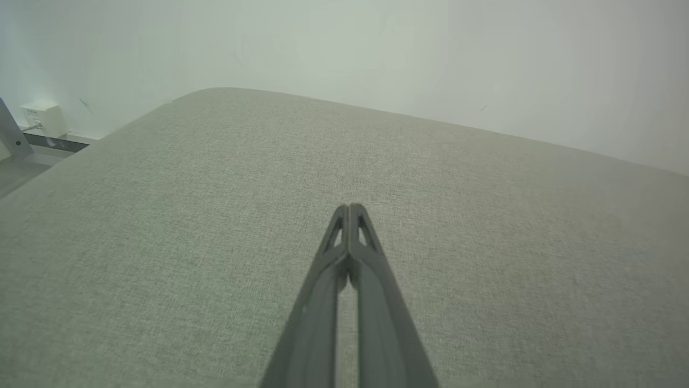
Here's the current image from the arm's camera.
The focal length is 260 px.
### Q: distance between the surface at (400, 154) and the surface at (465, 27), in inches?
Measured point to point, the surface at (400, 154) and the surface at (465, 27) are 15.5 inches apart.

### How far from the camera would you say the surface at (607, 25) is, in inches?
Relative to the camera, the surface at (607, 25) sits at a depth of 18.4 inches.

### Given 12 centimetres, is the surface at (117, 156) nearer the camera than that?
no

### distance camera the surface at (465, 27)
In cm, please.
The camera is separated from the surface at (465, 27) by 50.3 centimetres.

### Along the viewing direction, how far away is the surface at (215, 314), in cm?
Relative to the camera, the surface at (215, 314) sits at a depth of 16.0 centimetres.

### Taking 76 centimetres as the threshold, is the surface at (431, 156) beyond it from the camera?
no

